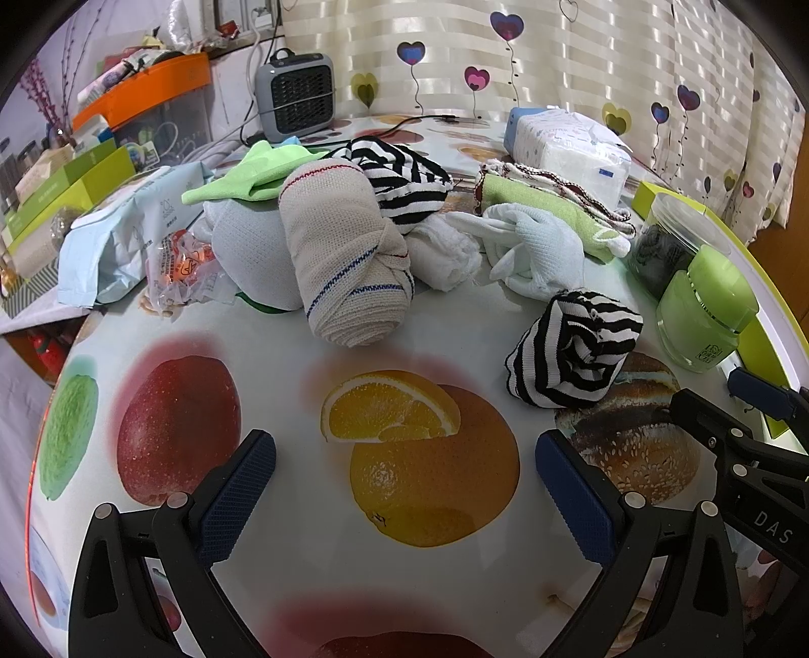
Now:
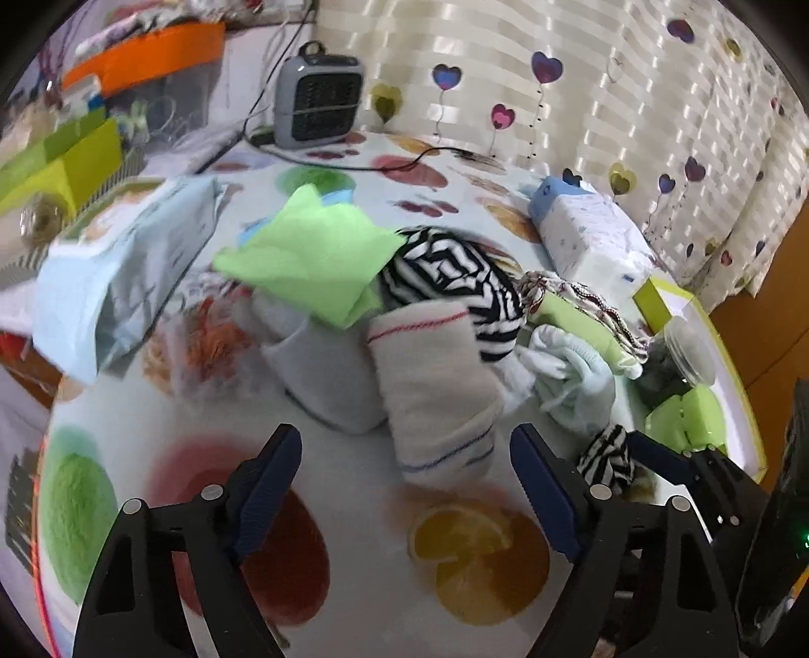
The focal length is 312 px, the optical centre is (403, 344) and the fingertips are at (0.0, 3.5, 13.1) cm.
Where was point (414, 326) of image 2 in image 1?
[300, 178]
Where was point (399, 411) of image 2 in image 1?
[293, 252]
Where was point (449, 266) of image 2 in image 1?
[368, 159]
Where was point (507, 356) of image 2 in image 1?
[430, 217]
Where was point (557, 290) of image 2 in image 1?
[501, 173]
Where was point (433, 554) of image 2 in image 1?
[348, 433]
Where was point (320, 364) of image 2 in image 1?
[247, 242]
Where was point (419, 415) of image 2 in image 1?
[304, 248]
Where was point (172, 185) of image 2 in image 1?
[166, 169]
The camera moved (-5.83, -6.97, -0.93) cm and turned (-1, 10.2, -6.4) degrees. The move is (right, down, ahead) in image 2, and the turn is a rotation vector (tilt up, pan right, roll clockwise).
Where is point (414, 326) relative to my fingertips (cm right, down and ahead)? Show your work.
Same point in image 1: (300, 178)
Lens distortion: too large to triangulate
Depth ≈ 11.1 cm
Right of the camera = (x − centre x) × depth / focal length = (414 − 403) × 11.1 / 312 = 0.4 cm
Down from the camera = (y − centre y) × depth / focal length = (326 − 344) × 11.1 / 312 = -0.6 cm
From the fingertips = (right, down, depth) − fingertips = (0.4, -0.6, 11.1) − (0.0, 3.5, 13.1) = (0.4, -4.1, -2.0) cm
Is that point where the fingertips would close? no
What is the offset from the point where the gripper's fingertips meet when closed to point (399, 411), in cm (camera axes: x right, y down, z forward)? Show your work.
Same point in image 1: (293, 252)
Lens distortion: small
Corrected for the turn = (293, 252) rotated by (1, -10.2, 6.4) degrees = (238, 222)
Disparity in y = 222 − 411 = -189 px
Pixels from centre = 222 − 344 = -122 px
Depth = (focal length × move down − pixels from centre × move ahead) / disparity = (312 × (-6.97) − (-122) × (-0.93)) / (-189) = (-2174.64 − 113.46) / (-189) = -2288.1 / (-189) = 12.1 cm
Right of the camera = (x − centre x) × depth / focal length = (399 − 403) × 12.1 / 312 = -0.2 cm
Down from the camera = (y − centre y) × depth / focal length = (411 − 344) × 12.1 / 312 = 2.6 cm
From the fingertips = (right, down, depth) − fingertips = (-0.2, 2.6, 12.1) − (0.0, 3.5, 13.1) = (-0.2, -0.9, -1.0) cm
Is that point where the fingertips would close? maybe
